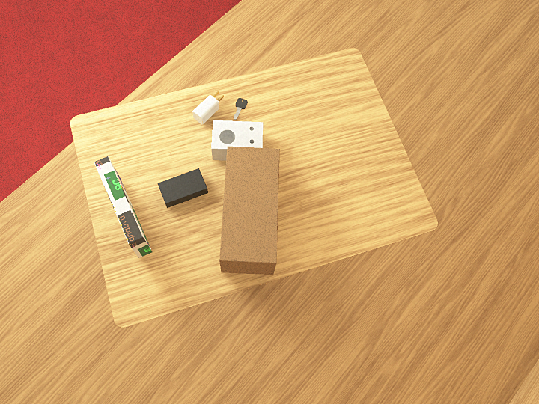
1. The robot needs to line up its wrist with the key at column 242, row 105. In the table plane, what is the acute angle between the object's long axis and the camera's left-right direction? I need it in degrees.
70
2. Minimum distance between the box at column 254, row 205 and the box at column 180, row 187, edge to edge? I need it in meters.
0.032
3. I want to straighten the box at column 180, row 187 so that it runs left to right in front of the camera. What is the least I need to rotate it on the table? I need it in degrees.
23
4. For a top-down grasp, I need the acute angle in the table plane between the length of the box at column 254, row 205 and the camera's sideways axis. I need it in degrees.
88
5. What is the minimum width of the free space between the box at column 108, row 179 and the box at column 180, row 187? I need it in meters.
0.052
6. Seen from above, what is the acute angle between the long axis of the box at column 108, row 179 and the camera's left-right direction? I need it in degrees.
63
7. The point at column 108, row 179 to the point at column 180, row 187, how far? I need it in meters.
0.125
